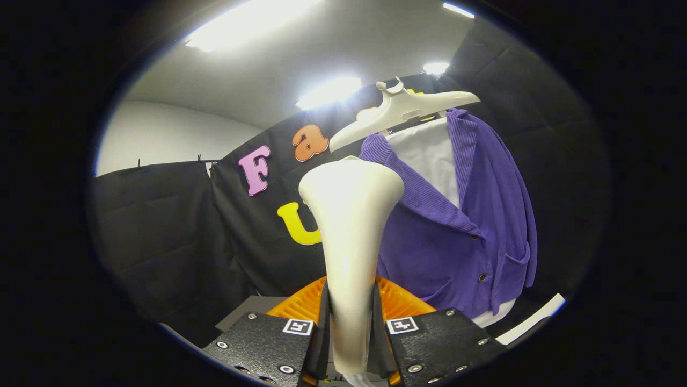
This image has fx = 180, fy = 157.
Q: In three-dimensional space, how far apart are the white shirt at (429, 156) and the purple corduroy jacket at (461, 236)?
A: Around 18.0 centimetres.
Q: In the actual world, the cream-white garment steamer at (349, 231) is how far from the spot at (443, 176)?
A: Around 24.8 centimetres.
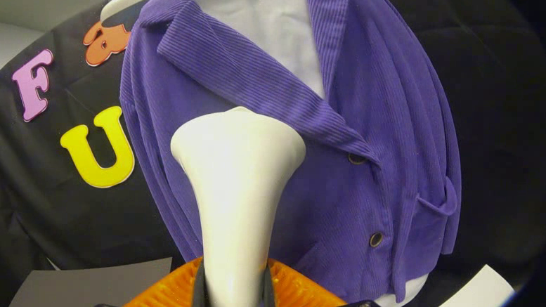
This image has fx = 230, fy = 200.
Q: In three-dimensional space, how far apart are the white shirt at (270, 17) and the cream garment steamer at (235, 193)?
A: Around 19.5 centimetres.
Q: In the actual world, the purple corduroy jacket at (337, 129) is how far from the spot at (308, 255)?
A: Around 16.2 centimetres.
